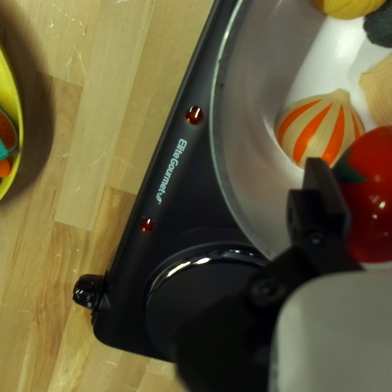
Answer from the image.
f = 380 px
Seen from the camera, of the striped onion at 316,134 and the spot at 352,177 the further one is the striped onion at 316,134.
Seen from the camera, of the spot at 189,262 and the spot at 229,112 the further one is the spot at 189,262.
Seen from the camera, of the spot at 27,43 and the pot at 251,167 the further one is the spot at 27,43.
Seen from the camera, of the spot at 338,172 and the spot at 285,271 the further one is the spot at 338,172.
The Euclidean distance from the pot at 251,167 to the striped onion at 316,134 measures 1.7 inches.
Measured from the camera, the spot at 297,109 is 8.5 inches away.
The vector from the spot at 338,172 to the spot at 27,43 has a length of 9.9 inches.
